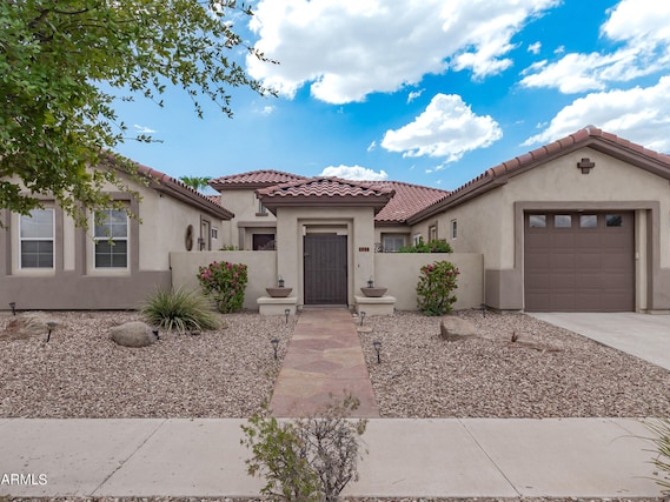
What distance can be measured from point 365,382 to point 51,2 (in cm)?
497

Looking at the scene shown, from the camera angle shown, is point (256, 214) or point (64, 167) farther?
point (256, 214)

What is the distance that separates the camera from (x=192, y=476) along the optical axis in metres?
2.99

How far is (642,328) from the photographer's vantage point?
8.40 metres

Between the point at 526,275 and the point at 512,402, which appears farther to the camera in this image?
the point at 526,275

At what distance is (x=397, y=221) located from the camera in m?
19.3

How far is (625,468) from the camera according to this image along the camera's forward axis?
121 inches

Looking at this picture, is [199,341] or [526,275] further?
[526,275]

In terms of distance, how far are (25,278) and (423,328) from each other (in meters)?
11.0

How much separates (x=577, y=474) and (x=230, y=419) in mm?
3238

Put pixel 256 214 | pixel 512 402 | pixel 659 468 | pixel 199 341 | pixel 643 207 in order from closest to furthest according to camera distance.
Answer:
pixel 659 468
pixel 512 402
pixel 199 341
pixel 643 207
pixel 256 214

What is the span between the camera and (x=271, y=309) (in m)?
10.4

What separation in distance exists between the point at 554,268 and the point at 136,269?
11836mm

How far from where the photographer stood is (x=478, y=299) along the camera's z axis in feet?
37.4

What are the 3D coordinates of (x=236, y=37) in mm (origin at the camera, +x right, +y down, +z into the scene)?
(-1099, -2384, 4211)

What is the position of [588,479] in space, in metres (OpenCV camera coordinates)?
(2.00, 1.80, 2.93)

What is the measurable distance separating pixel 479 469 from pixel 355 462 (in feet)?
3.99

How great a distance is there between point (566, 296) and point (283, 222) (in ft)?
27.5

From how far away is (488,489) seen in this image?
2.80 m

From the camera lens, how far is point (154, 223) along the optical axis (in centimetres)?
1081

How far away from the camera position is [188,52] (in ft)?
12.8

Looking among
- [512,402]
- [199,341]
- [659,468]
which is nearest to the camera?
[659,468]

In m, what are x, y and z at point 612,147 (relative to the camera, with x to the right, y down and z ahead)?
(7.39, -2.76, 9.90)
